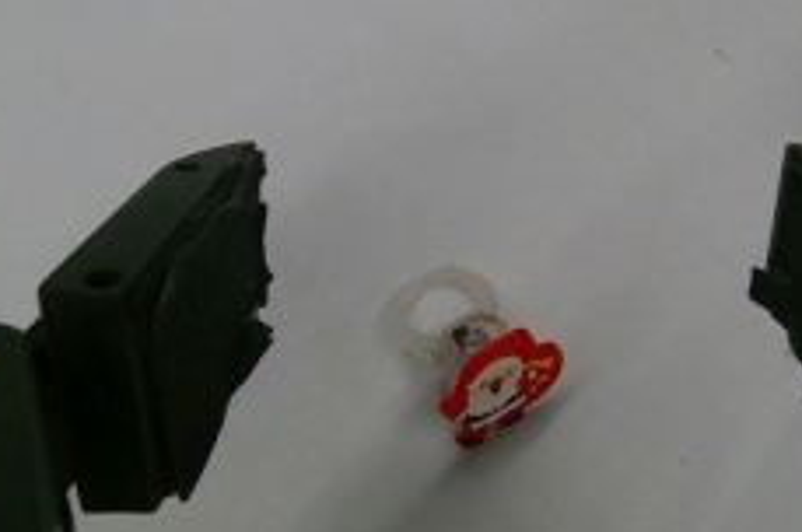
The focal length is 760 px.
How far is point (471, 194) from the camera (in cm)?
17.2
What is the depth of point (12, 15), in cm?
18.0
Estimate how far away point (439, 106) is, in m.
0.18
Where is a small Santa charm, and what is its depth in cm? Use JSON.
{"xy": [499, 365], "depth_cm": 12.9}
